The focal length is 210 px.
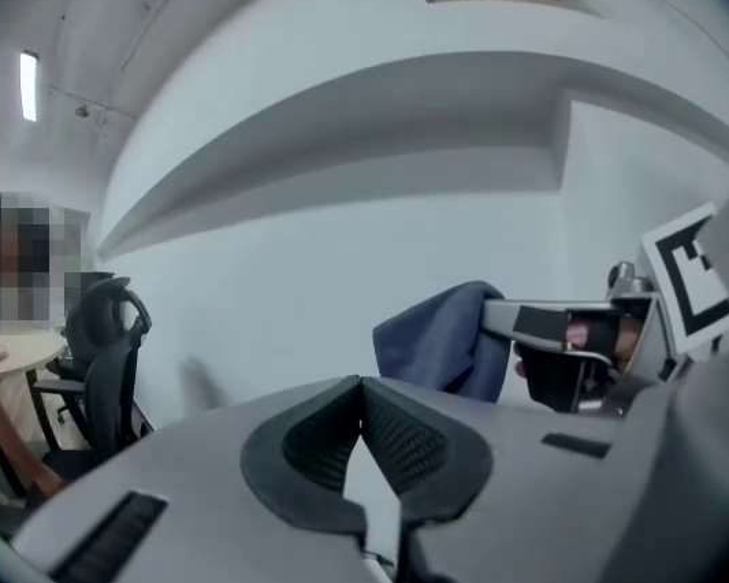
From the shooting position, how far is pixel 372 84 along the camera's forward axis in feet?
0.769

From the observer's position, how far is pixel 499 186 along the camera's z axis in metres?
0.298

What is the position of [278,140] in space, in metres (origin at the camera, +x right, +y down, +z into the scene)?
(-0.192, -0.334, 0.369)

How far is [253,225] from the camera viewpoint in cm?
48.7

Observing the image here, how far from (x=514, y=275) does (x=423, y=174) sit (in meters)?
0.243

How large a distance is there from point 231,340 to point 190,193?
1.863 ft

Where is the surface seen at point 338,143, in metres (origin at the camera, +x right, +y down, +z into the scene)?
(-0.057, -0.331, 0.392)

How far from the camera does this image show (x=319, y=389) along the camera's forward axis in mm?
94

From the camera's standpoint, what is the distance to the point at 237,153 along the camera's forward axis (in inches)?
15.72

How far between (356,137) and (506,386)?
56.8 cm

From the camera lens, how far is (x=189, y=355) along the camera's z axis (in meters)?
0.638

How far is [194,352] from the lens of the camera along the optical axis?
620 millimetres

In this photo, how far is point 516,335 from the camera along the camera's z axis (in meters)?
0.123

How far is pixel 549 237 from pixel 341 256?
38.3 cm

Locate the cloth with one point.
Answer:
(441, 335)

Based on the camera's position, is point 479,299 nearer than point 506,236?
Yes

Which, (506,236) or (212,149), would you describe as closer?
(506,236)

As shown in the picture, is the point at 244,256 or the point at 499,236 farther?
the point at 244,256
